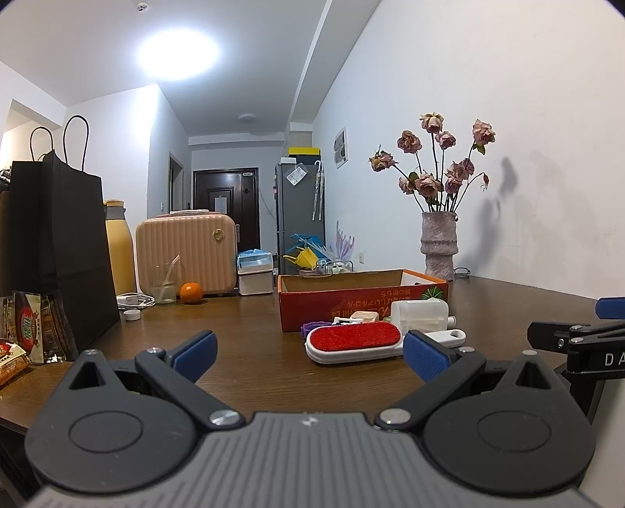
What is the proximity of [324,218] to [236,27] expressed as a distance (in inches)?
93.10

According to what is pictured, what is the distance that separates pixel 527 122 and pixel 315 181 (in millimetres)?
2926

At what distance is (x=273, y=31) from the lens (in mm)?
1958

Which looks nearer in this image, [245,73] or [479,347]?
[479,347]

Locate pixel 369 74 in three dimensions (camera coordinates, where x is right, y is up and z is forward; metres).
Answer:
(0.431, 1.390, 1.829)

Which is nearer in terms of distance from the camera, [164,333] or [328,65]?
[164,333]

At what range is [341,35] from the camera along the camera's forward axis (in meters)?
1.890

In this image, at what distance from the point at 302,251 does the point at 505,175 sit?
248.4 cm

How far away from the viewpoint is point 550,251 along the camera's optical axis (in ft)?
2.133

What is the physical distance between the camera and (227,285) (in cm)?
80.6

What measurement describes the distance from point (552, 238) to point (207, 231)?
1014 millimetres

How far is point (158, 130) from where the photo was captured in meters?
2.867

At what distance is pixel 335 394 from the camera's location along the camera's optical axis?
0.945 ft

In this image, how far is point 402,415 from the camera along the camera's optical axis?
60 mm

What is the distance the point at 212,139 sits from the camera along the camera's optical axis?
4580 millimetres

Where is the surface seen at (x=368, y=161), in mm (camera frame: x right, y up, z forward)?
(421, 742, 2074)

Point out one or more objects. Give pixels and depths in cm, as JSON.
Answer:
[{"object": "lint brush", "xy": [354, 343], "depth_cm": 36.0}]
